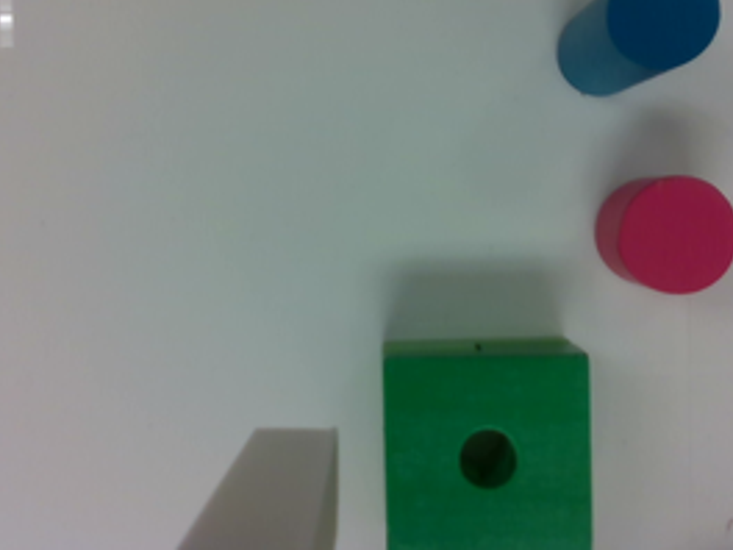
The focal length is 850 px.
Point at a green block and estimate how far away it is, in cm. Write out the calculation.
Position in the image: (487, 418)
Edge pixels: (387, 444), (590, 444)
Span in the image = 590 - 387 = 203 px
Real span ~ 5.9 cm
Depth = focal length * real span / span in the image = 850 * 5.9 / 203 = 24.7 cm
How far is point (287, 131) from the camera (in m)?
0.274
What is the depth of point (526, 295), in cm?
27.7
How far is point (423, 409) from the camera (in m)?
0.250
